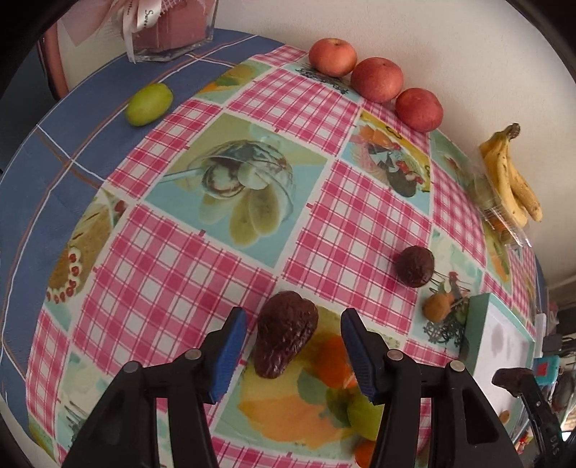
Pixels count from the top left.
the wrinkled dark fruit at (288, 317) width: 0.03 meters
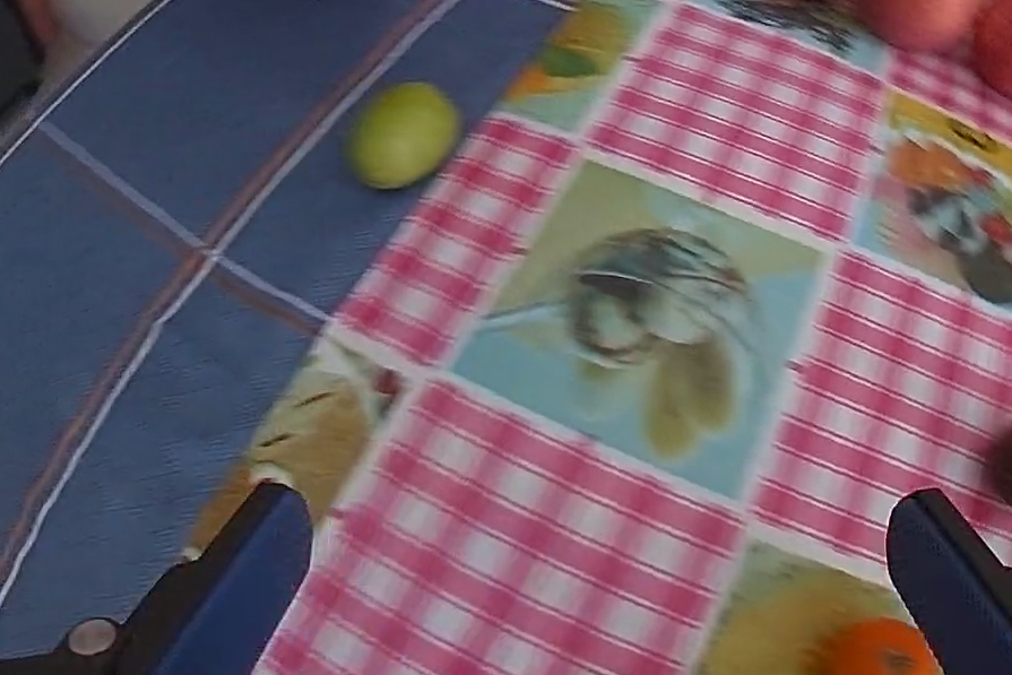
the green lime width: 0.05 meters
